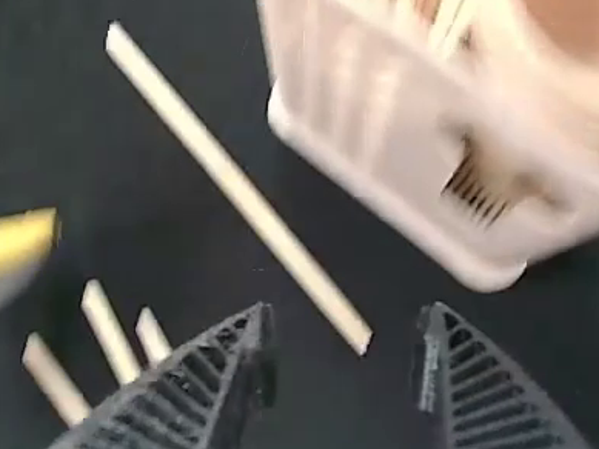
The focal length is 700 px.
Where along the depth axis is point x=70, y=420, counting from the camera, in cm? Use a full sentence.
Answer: Point x=70, y=420 has a depth from the camera of 30.4 cm.
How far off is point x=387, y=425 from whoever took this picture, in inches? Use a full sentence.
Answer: In this image, the depth of point x=387, y=425 is roughly 11.8 in.
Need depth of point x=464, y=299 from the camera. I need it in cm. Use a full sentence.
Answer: The range from the camera to point x=464, y=299 is 30.6 cm.
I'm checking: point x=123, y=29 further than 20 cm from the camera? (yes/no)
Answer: Yes
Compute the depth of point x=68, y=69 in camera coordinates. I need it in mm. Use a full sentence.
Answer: The range from the camera to point x=68, y=69 is 323 mm.
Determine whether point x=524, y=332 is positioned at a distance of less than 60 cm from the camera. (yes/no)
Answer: Yes
